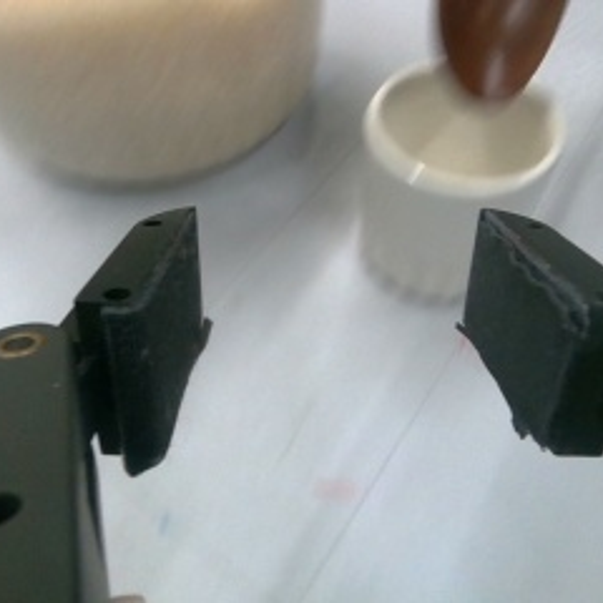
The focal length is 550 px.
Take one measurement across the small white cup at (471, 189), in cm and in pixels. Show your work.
Physical span ≈ 5.6 cm
Endpoints: (364, 161), (532, 206)
Span in pixels = √((532 - 364)² + (206 - 161)²) = 174 px
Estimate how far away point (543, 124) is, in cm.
18.0
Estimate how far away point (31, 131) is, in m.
0.220
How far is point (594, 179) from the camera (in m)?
0.253
